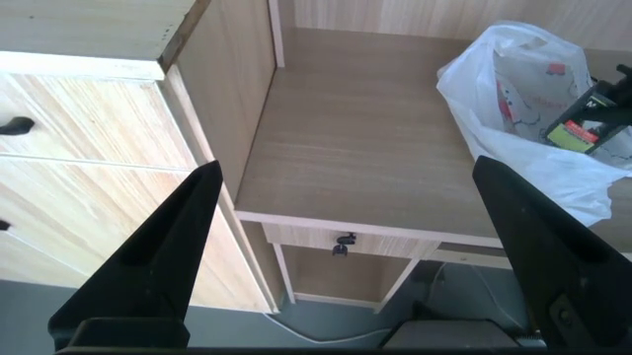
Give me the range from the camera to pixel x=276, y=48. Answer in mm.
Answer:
602 millimetres
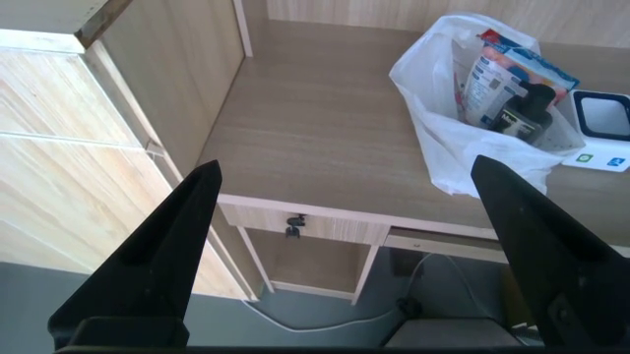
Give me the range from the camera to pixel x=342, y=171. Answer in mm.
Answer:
502 millimetres
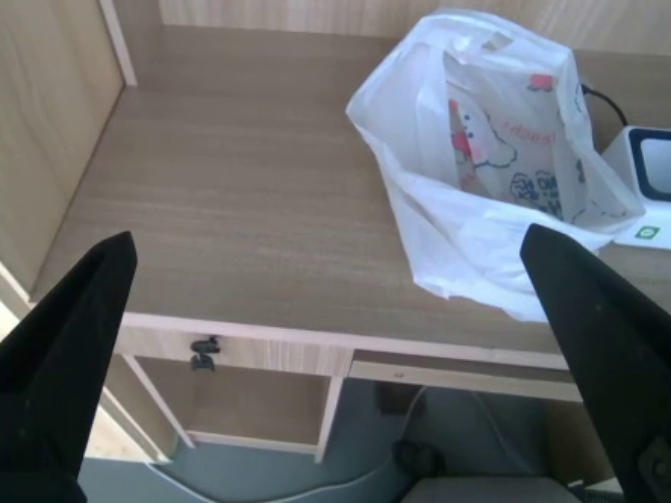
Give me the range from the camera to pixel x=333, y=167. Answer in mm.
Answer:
571 millimetres
